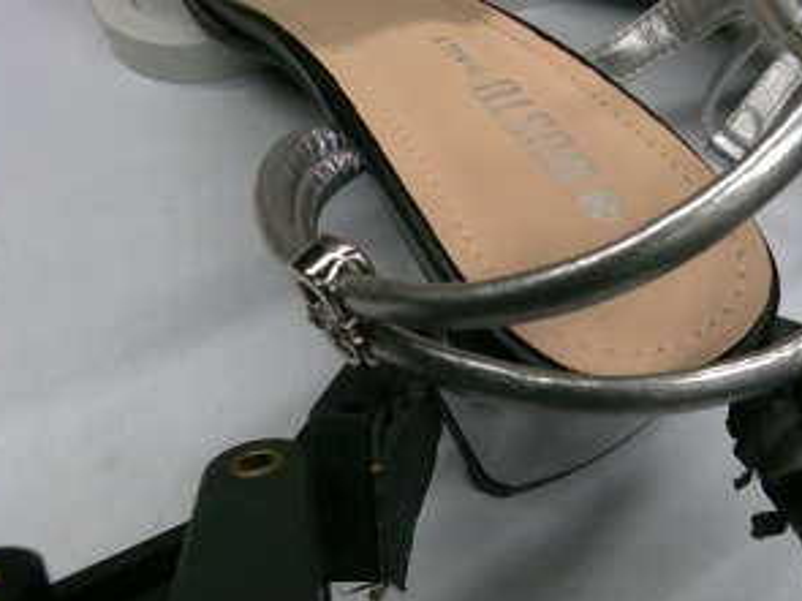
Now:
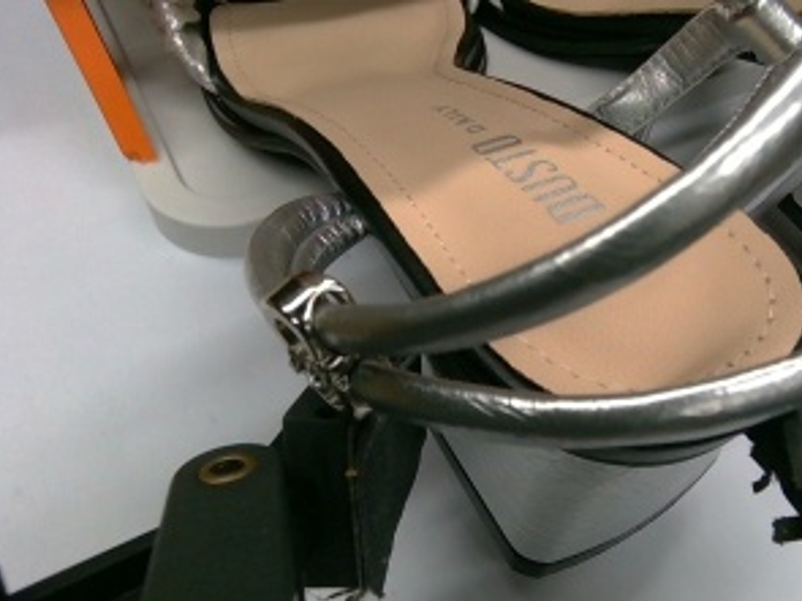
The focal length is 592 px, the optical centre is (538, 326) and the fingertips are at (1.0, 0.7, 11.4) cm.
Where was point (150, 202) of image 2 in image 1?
[102, 19]
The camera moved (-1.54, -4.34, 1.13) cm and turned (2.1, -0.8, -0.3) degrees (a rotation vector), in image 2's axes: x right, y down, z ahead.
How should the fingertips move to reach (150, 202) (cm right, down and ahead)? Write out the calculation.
Same point in image 1: (102, 19)
Lens distortion: small
Without the rotation = (102, 19) rotated by (-2.1, 0.8, 0.3) degrees = (124, 47)
Disparity in y = 47 − 202 = -155 px
Pixels from centre = 47 − 326 = -279 px
Depth = (focal length × move down − pixels from centre × move ahead) / disparity = (592 × (-4.34) − (-279) × 1.13) / (-155) = (-2569.28 − (-315.27)) / (-155) = -2254.01 / (-155) = 14.5 cm
Right of the camera = (x − centre x) × depth / focal length = (150 − 538) × 14.5 / 592 = -9.5 cm
Down from the camera = (y − centre y) × depth / focal length = (202 − 326) × 14.5 / 592 = -3.0 cm
From the fingertips = (right, down, depth) − fingertips = (-9.5, -3.0, 14.5) − (1.0, 0.7, 11.4) = (-10.5, -3.7, 3.1) cm
Between the fingers? no
